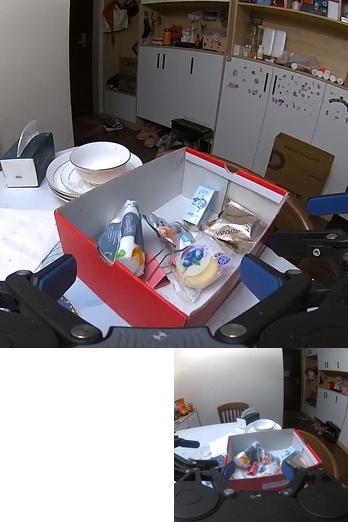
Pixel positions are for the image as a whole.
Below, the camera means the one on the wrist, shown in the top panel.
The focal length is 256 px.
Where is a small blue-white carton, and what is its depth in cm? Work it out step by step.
Pixel: (201, 204)
Edges: (192, 224), (207, 187)
Span in the image = √((207 - 192)² + (224 - 187)²) = 40 px
Actual span ≈ 6.9 cm
Depth = focal length × actual span / span in the image = 256 × 6.9 / 40 = 44.2 cm
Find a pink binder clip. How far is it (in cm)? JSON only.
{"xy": [153, 269], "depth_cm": 34.4}
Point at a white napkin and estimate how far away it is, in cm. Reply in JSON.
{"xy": [12, 240], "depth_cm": 38.3}
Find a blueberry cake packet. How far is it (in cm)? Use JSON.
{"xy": [195, 264], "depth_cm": 32.1}
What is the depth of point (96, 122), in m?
2.978
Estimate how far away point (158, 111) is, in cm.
248.1
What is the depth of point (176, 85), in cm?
219.9
